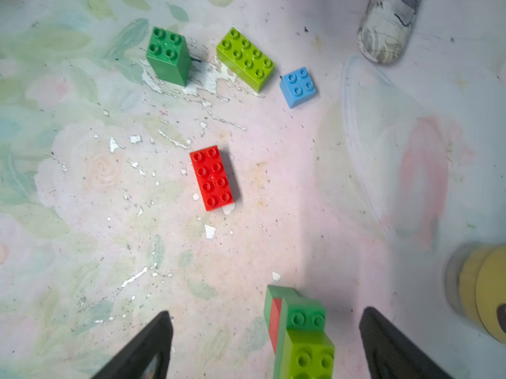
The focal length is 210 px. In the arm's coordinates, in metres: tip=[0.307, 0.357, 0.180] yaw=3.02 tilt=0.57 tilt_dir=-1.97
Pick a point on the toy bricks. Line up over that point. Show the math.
Toy bricks: pixel (304, 330)
Where the gripper would land: (239, 251)
Error right in the picture ≈ 0.042 m
Error up in the picture ≈ -0.038 m
Picture right, in the arm's axes = (cos(yaw), sin(yaw)) = (cos(3.02), sin(3.02)) = (-0.993, 0.121)
Picture up, in the arm's axes = (-sin(yaw), cos(yaw)) = (-0.121, -0.993)
Move = error right × picture right + error up × picture up = 0.042 × (-0.993, 0.121) + (-0.038) × (-0.121, -0.993) = (-0.037, 0.043) m
New position = tip + move = (0.307, 0.357) + (-0.037, 0.043) = (0.270, 0.400) m
Length of the move = √((-0.037)² + 0.043²) = 0.057 m
Already lined up (within 0.02 m)? 0.057 ≥ 0.02, so no
